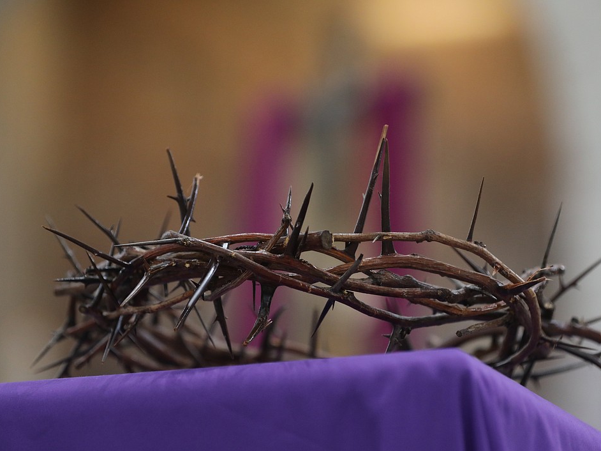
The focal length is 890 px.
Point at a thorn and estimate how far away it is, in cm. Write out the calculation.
Pixel: (367, 195)
Edge pixels: (350, 256), (386, 126)
Apparent span = sqrt((386 - 350)**2 + (256 - 126)**2) = 135 px
Physical span ~ 5.1 cm
Depth = focal length * physical span / apparent span = 890 * 5.1 / 135 = 33.6 cm
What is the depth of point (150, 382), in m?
0.302
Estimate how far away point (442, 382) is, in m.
0.275
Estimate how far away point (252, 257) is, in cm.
32.3
